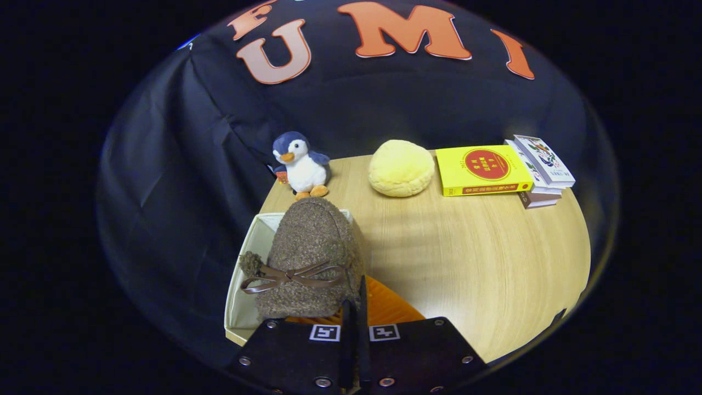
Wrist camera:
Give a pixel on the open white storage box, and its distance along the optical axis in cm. [249, 306], 22.3 centimeters
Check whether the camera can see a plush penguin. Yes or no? Yes
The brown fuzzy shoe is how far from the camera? About 13.5 centimeters
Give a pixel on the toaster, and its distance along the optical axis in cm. Not visible
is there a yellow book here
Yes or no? Yes
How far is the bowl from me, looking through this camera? Not in view
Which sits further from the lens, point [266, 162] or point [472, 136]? Point [266, 162]
